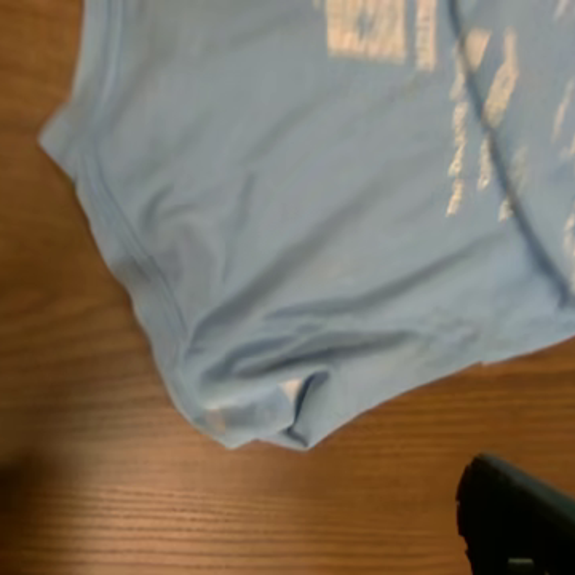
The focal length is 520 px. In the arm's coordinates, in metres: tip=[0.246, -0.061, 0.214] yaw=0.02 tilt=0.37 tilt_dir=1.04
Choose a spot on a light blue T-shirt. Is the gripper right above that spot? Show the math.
Light blue T-shirt: pixel (265, 141)
Going straight down, the gripper lands at: (152, 292)
Error right in the picture ≈ 0.068 m
Error up in the picture ≈ 0.090 m
Picture right, in the arm's axes = (cos(yaw), sin(yaw)) = (cos(0.02), sin(0.02)) = (1.000, 0.020)
Picture up, in the arm's axes = (-sin(yaw), cos(yaw)) = (-0.020, 1.000)
Move = error right × picture right + error up × picture up = 0.068 × (1.000, 0.020) + 0.090 × (-0.020, 1.000) = (0.066, 0.091) m
Target = tip + move = (0.246, -0.061) + (0.066, 0.091) = (0.312, 0.030) m
Length of the move = √(0.066² + 0.091²) = 0.112 m
Lined up (within 0.02 m)? 0.112 ≥ 0.02, so no
